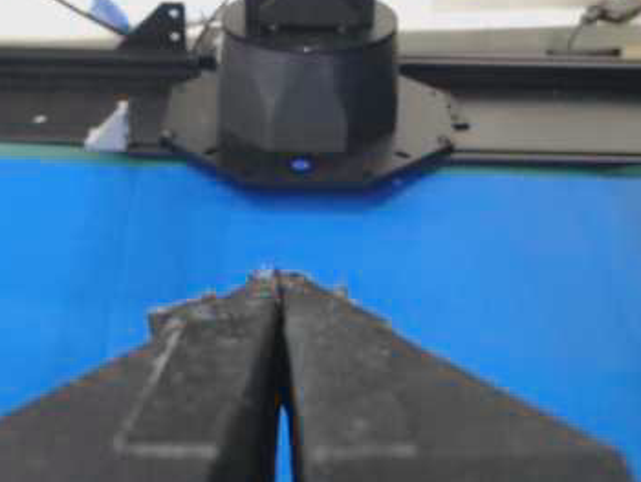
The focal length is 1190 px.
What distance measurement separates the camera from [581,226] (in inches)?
30.31

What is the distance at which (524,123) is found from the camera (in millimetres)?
904

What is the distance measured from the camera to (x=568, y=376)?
63.1 cm

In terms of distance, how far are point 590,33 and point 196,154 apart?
61.9 cm

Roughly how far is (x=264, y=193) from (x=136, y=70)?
0.713ft

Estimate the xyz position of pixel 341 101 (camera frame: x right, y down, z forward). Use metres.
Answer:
(0.014, -0.094, 0.803)

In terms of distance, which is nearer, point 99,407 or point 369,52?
point 99,407

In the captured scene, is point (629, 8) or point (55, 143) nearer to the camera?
point (55, 143)

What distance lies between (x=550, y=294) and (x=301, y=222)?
0.544 feet

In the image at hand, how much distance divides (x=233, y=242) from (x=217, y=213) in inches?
1.53

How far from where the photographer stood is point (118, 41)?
1082 millimetres

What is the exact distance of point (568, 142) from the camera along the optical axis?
87.8cm

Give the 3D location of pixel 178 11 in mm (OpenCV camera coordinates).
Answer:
(-118, -190, 987)

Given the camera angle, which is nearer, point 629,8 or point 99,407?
point 99,407

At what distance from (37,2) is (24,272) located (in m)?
0.536

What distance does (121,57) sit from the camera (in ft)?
3.140

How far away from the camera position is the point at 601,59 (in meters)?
0.985

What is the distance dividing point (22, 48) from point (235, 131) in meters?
0.241

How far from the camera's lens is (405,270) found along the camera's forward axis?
717 mm

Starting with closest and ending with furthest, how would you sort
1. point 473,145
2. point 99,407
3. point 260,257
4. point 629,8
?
point 99,407, point 260,257, point 473,145, point 629,8

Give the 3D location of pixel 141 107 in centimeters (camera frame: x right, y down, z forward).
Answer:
(-13.5, -10.1, 90.2)

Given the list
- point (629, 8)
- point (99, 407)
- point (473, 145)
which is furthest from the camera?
point (629, 8)

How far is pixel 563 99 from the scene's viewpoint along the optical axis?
94.4 cm
